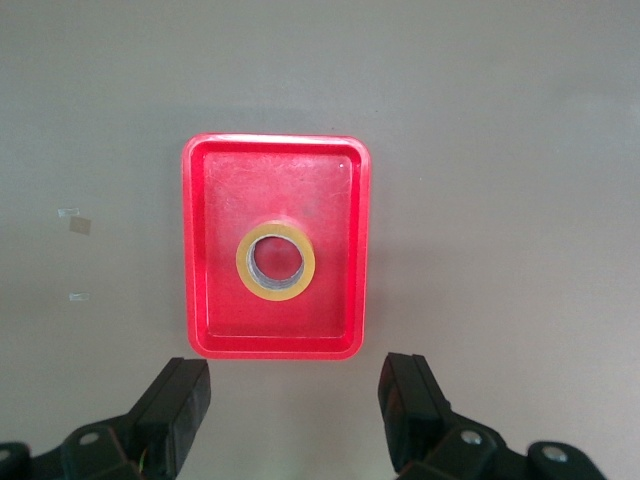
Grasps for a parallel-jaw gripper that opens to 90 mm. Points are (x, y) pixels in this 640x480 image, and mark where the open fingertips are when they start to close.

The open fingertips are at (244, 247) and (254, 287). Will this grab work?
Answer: No

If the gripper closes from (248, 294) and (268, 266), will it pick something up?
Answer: Yes

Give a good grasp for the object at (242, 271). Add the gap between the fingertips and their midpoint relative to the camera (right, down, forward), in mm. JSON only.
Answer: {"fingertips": [[235, 240], [262, 252]], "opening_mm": 42, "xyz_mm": [-108, 7, 569]}

